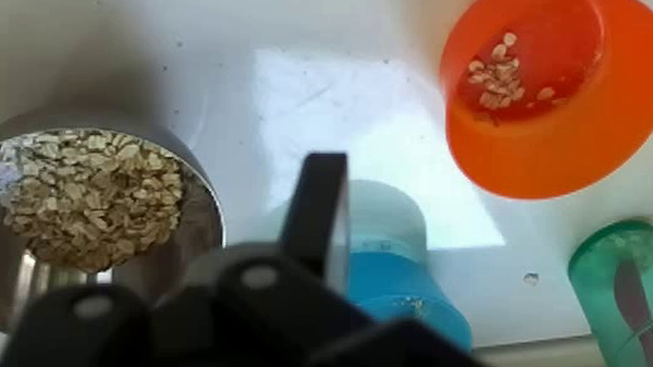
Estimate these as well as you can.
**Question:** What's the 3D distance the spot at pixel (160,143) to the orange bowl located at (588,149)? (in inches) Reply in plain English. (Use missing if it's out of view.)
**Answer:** The distance separating the spot at pixel (160,143) and the orange bowl located at (588,149) is roughly 8.4 inches.

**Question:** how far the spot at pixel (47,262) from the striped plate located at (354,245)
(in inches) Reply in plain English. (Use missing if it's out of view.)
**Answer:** missing

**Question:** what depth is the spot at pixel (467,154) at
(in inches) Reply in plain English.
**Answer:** Along the camera's viewing axis, the spot at pixel (467,154) is 17.7 inches out.

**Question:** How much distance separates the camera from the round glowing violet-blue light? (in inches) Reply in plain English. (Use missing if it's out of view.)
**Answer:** missing

